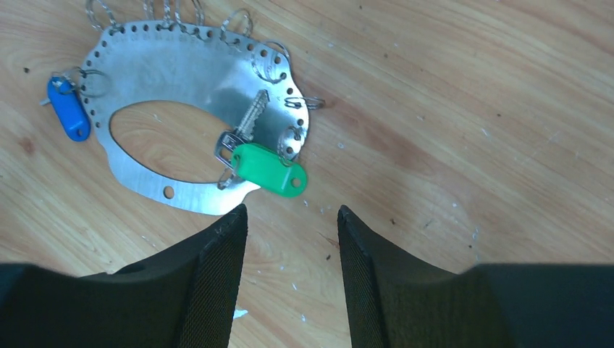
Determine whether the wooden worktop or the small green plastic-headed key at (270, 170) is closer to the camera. The wooden worktop
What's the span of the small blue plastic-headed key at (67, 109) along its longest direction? 5.1 cm
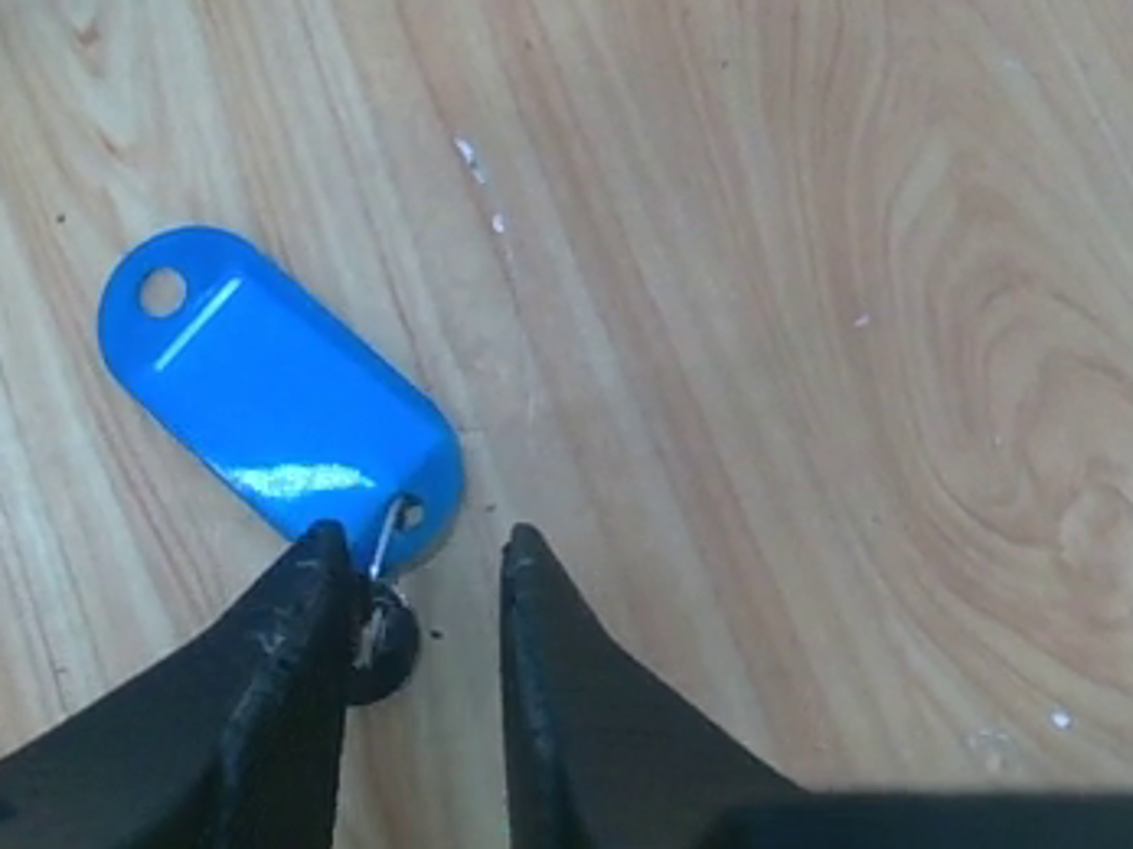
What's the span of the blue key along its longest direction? 4.9 cm
